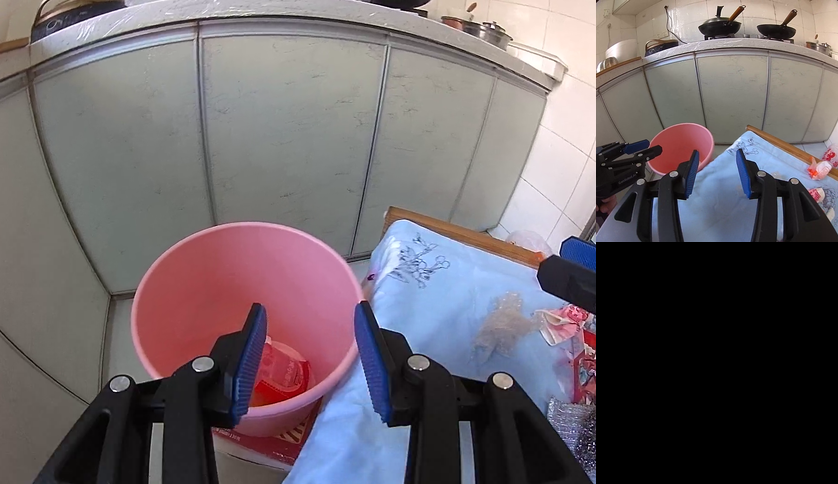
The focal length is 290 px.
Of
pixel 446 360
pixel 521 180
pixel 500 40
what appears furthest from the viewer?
pixel 521 180

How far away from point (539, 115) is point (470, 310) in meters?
1.04

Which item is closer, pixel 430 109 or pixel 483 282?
pixel 483 282

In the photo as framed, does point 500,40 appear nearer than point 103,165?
No

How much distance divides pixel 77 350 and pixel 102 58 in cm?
62.2

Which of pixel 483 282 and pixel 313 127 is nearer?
pixel 483 282

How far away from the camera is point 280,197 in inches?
27.69

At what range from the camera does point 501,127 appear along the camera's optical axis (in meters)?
0.73

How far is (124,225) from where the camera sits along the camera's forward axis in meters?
0.62

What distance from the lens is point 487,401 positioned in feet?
0.19

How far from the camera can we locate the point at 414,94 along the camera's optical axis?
596 millimetres

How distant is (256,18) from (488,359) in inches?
24.66

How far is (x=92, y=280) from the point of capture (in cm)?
64.4

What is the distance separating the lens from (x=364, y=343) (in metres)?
0.10

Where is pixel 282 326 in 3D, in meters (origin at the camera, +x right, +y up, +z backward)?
(-0.025, -0.130, -0.426)

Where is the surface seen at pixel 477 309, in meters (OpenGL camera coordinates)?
(0.199, -0.076, -0.268)

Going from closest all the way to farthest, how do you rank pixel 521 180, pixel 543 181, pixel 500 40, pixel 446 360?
pixel 446 360 → pixel 500 40 → pixel 543 181 → pixel 521 180

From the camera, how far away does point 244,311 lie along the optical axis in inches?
16.39

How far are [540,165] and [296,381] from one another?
117.3 centimetres

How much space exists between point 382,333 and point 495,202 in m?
1.21

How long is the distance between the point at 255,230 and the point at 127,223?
463 mm

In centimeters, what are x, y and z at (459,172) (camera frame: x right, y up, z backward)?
(52.8, 22.9, -81.3)

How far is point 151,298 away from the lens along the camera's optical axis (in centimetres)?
26.7
